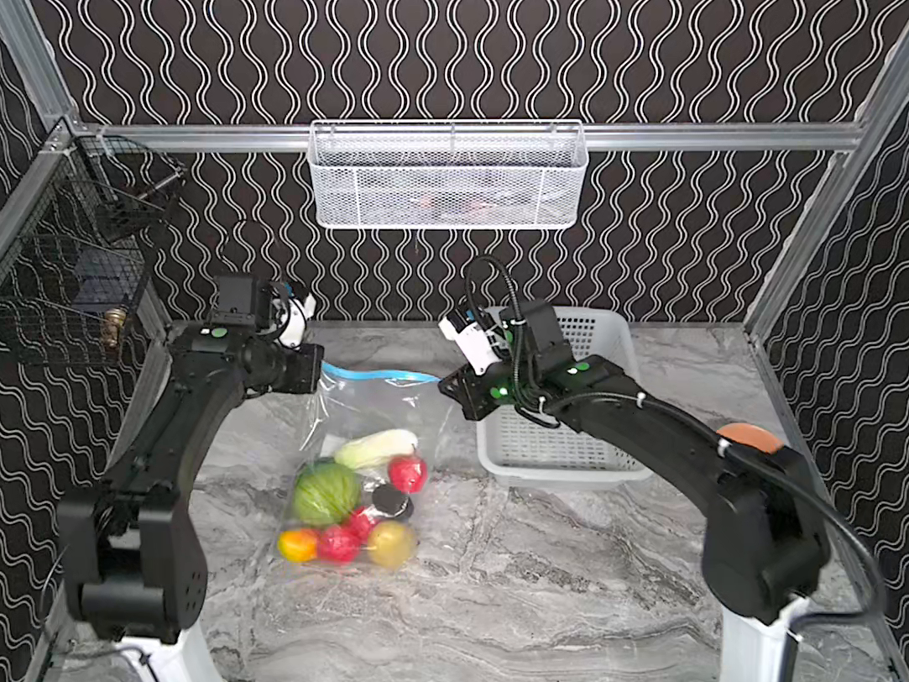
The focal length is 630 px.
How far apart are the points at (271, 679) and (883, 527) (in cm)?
90.2
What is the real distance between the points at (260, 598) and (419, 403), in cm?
35.8
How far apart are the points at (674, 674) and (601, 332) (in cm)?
56.2
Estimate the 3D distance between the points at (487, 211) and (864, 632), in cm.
78.9
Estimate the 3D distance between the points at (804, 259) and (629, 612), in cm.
70.3
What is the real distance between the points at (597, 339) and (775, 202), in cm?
36.5
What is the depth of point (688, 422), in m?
0.581
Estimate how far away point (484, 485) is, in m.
1.009
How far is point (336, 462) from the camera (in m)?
0.943
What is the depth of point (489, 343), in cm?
80.7
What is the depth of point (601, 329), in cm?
112.0
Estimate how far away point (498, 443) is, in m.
1.054
